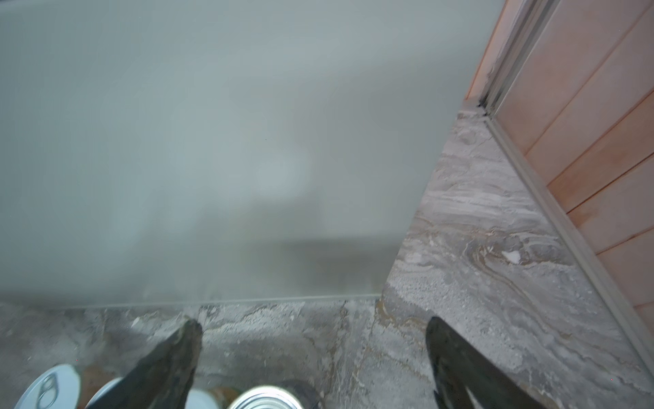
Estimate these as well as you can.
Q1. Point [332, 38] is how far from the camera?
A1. approximately 8.4 cm

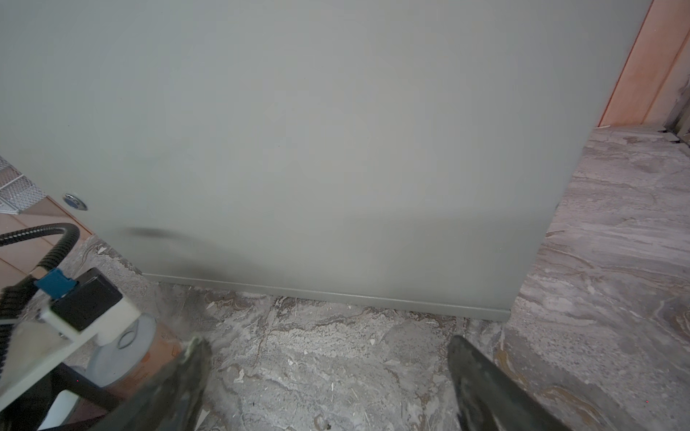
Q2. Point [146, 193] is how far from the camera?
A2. approximately 23.4 cm

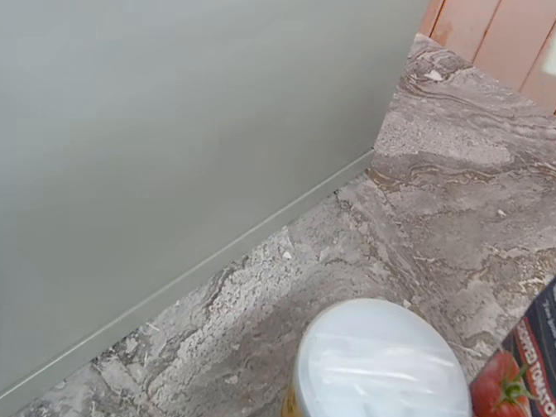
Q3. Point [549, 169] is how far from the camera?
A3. approximately 52.4 cm

